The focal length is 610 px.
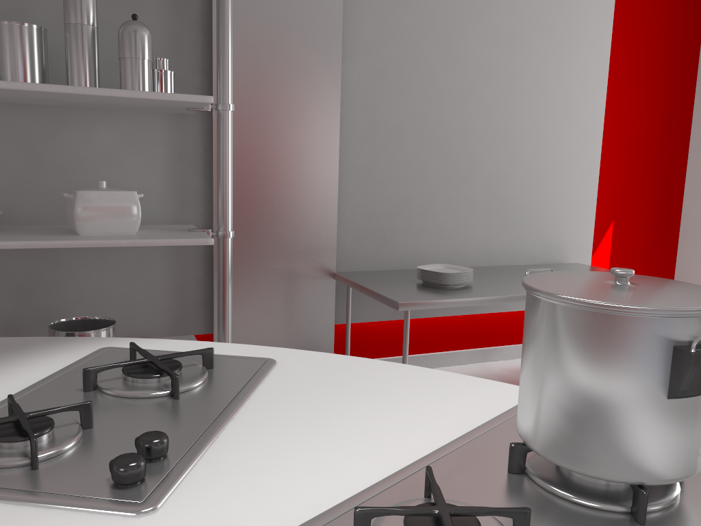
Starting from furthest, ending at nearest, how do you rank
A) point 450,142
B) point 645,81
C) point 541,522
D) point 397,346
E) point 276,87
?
point 645,81 → point 397,346 → point 450,142 → point 276,87 → point 541,522

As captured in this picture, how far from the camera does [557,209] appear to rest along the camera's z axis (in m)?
3.56

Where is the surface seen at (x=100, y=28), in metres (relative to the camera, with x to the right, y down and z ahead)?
(-1.03, -0.97, 2.51)

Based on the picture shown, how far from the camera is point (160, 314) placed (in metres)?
2.78

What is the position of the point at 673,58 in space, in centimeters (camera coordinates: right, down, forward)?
(219, -138, 411)

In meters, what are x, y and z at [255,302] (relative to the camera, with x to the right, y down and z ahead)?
(-0.45, 0.19, 2.87)

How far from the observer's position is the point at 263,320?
2.90 m

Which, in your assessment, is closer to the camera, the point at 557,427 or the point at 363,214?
the point at 557,427

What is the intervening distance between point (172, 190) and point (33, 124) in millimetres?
597

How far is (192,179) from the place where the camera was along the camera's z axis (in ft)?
8.98

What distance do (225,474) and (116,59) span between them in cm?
236

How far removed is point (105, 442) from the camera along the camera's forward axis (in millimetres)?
667

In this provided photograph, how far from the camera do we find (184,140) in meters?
2.70

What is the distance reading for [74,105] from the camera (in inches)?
94.6

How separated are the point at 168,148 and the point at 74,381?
78.6 inches

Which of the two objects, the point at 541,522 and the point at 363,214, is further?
the point at 363,214

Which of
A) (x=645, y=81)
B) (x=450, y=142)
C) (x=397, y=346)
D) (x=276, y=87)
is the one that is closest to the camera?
(x=276, y=87)

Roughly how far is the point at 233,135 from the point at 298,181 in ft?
1.19

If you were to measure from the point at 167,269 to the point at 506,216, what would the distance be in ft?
6.11

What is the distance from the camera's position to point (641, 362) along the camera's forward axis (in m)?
0.52

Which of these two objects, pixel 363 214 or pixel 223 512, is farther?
pixel 363 214

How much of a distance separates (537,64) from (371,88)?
102cm

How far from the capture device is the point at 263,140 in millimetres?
2765
